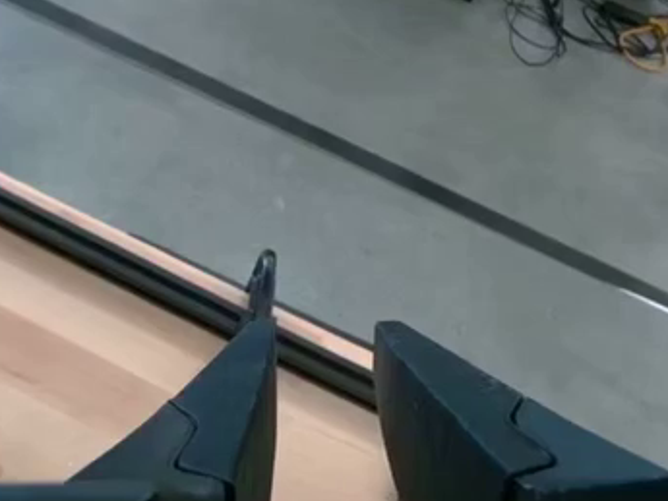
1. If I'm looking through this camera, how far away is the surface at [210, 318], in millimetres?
444
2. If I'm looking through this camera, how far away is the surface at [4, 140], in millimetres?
1523
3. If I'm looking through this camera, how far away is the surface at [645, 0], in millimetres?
3131
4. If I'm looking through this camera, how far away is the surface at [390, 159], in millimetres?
1966
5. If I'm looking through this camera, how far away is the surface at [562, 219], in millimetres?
2075
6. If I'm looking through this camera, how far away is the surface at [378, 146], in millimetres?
1980
